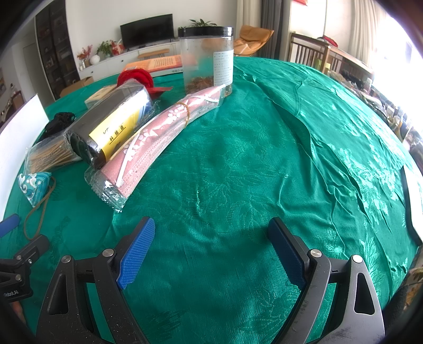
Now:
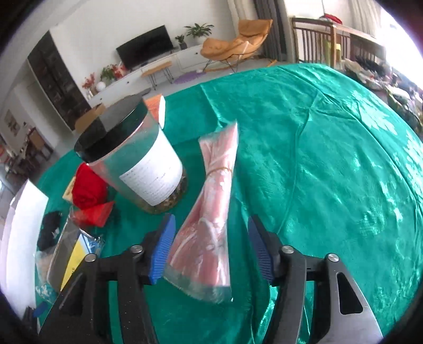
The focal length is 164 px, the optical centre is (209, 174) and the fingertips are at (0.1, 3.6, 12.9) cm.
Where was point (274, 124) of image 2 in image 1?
[280, 80]
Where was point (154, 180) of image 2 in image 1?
[227, 68]
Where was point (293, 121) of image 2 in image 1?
[292, 83]
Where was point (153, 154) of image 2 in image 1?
[231, 54]
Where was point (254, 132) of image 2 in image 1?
[269, 81]
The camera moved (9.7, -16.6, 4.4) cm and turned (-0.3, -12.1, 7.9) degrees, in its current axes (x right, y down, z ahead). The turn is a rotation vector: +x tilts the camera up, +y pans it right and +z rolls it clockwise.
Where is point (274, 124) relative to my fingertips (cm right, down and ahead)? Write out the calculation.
Same point in image 1: (280, 80)
Lens distortion: too large to triangulate
Depth by eye ≈ 22.2 cm
Right of the camera ≈ 9.6 cm
Down from the camera ≈ -7.5 cm
Offset = (right, down, depth) − fingertips = (9.6, -7.5, 22.2) − (0.1, 3.6, 12.9) = (9.5, -11.1, 9.3) cm
Between the fingers? no
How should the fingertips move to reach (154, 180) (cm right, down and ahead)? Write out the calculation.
Same point in image 1: (227, 68)
Lens distortion: too large to triangulate
Depth by eye ≈ 15.1 cm
Right of the camera ≈ -5.3 cm
Down from the camera ≈ 0.5 cm
Offset = (right, down, depth) − fingertips = (-5.3, 0.5, 15.1) − (0.1, 3.6, 12.9) = (-5.4, -3.1, 2.2) cm
Between the fingers? no
